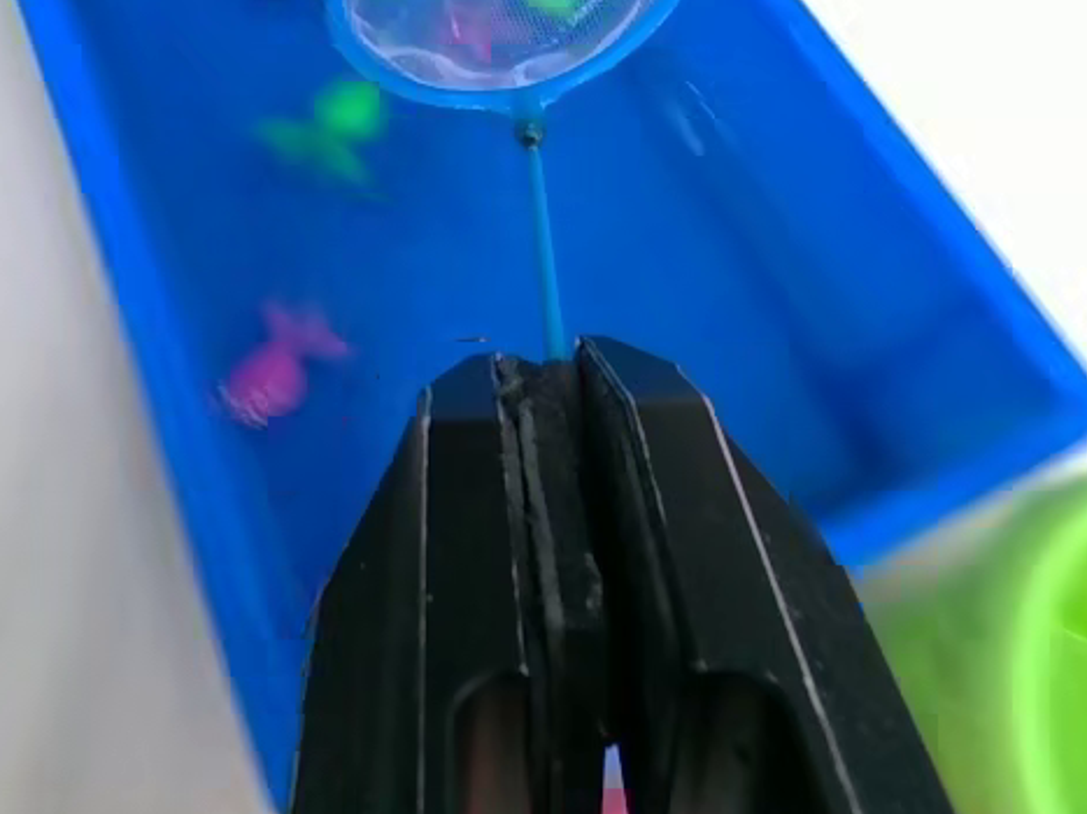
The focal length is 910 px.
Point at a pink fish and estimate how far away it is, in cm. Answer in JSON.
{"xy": [266, 384], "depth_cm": 22.9}
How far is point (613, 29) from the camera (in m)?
0.17
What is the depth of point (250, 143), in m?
0.27
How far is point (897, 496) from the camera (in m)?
0.19
